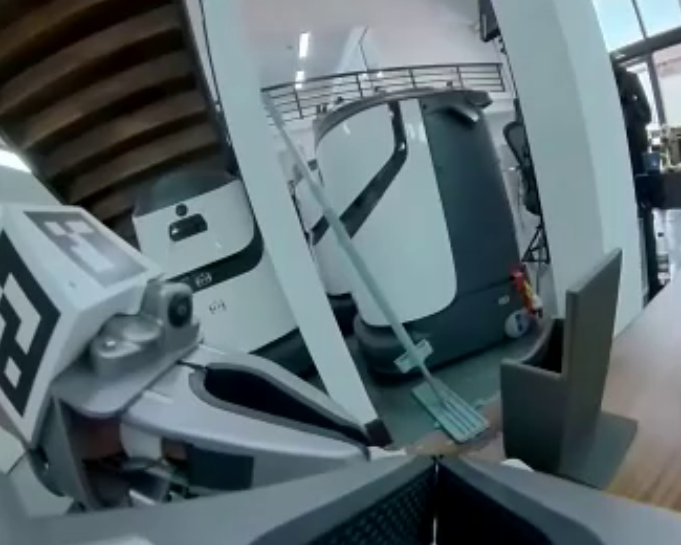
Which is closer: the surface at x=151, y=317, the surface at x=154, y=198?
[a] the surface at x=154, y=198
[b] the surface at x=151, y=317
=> [b]
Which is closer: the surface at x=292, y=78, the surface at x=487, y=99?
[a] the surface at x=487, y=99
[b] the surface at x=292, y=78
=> [a]
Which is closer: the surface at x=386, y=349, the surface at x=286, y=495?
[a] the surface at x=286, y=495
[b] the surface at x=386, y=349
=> [a]
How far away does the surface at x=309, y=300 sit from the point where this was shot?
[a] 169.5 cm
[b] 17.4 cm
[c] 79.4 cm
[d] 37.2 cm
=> [c]
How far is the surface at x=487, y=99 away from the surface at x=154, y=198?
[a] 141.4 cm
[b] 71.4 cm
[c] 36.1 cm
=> [a]
